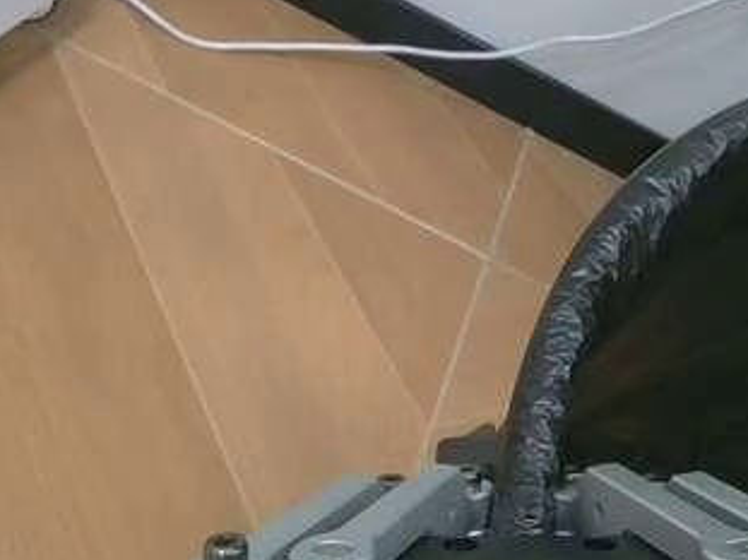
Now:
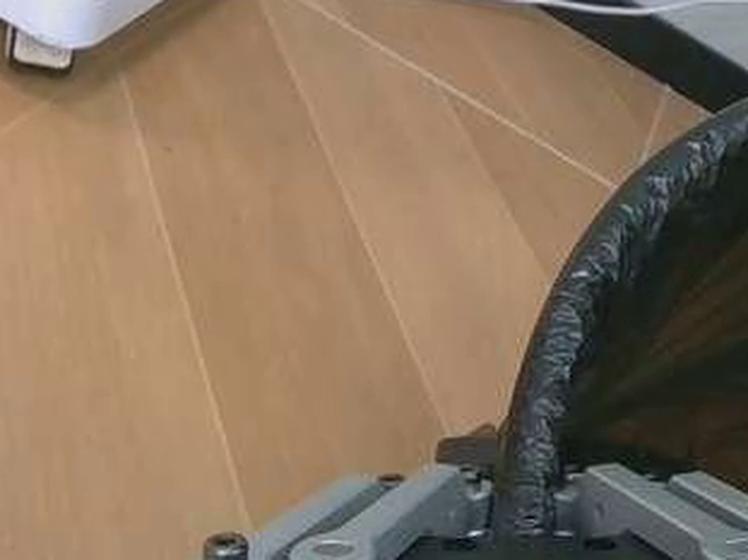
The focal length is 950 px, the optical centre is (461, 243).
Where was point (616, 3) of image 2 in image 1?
[470, 47]
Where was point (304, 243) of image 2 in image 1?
[103, 357]
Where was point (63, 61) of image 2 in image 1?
out of view
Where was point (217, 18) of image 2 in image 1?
[9, 95]
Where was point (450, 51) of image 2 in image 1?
[287, 112]
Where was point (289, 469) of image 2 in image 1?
out of view
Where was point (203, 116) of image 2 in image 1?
out of view
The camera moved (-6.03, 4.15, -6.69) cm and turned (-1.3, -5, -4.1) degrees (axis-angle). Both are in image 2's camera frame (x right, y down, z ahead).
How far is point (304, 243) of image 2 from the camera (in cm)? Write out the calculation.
In image 1: (103, 357)
Lens distortion: small
Corrected for the turn = (103, 357) rotated by (1.3, 5, 4.1) degrees = (189, 310)
Shift in x = 189 − 304 = -115 px
Pixels from centre = 189 − 461 = -272 px
Depth = (focal length × move right − pixels from centre × move ahead) / shift = (950 × (-6.03) − (-272) × (-6.69)) / (-115) = (-5728.5 − 1819.68) / (-115) = -7548.18 / (-115) = 65.6 cm
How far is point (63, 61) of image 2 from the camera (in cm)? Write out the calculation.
In image 1: out of view, so can't triangulate
Estimated depth ≈ 63.2 cm
